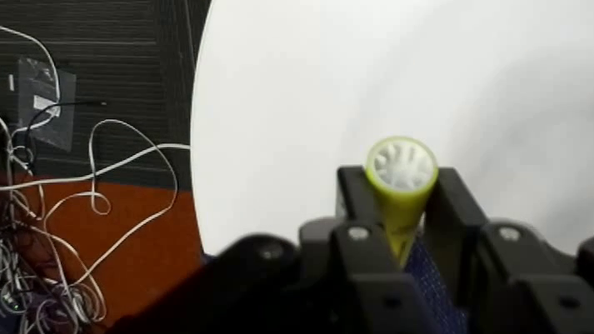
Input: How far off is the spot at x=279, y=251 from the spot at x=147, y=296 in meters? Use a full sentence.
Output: The Euclidean distance from the spot at x=147, y=296 to the spot at x=279, y=251 measures 1.45 meters.
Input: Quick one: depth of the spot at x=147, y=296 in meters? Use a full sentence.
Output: Measured from the camera, the spot at x=147, y=296 is 1.49 meters away.
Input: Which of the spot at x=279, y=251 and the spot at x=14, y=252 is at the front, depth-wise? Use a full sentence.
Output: Comparing the spot at x=279, y=251 with the spot at x=14, y=252, the nearer to the camera is the spot at x=279, y=251.
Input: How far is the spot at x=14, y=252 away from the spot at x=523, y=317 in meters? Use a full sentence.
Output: The real-world distance between the spot at x=14, y=252 and the spot at x=523, y=317 is approximately 1.71 meters.
